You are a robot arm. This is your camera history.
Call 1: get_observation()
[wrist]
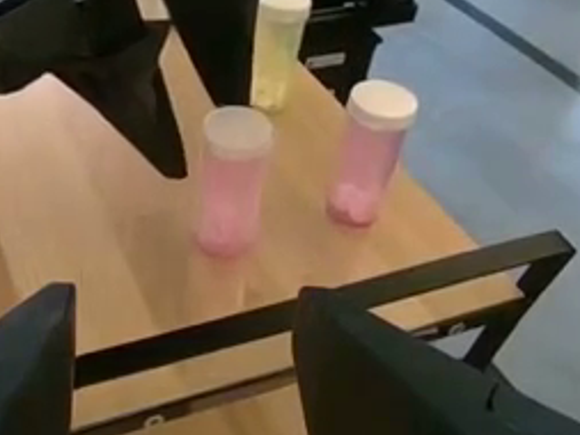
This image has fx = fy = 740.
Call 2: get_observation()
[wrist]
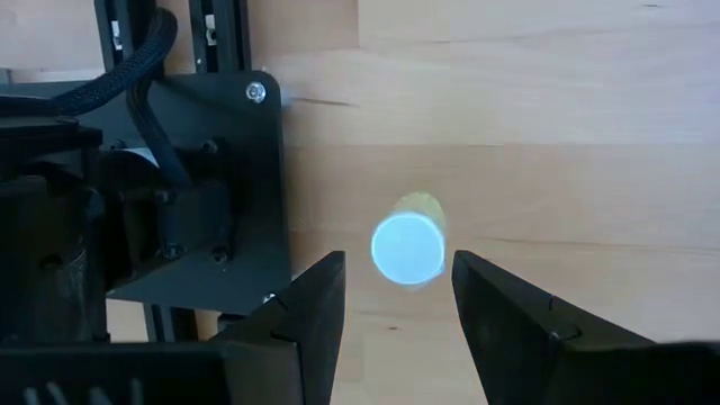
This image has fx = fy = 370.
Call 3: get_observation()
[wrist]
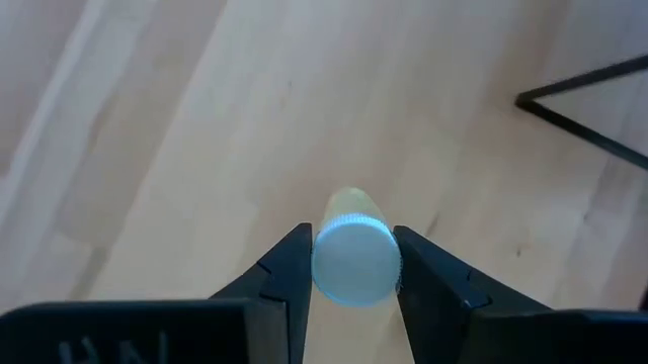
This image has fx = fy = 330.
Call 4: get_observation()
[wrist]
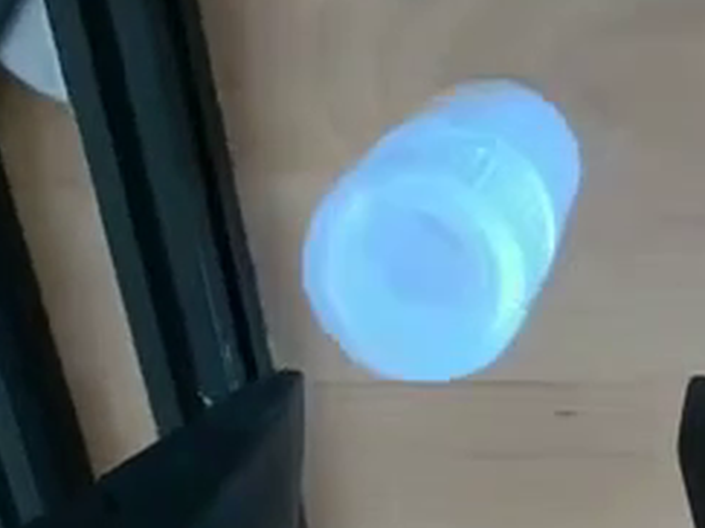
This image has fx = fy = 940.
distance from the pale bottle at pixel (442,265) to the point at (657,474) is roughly 9.2 centimeters
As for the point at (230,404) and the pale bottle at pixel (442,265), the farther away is the pale bottle at pixel (442,265).
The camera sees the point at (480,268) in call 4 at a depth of 12.6 centimeters.
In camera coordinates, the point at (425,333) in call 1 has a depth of 30.8 centimeters.
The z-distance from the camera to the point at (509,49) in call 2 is 16.8 centimeters.
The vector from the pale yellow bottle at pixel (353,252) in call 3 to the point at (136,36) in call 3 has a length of 27.3 centimeters.
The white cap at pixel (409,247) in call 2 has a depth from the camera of 13.1 centimeters.
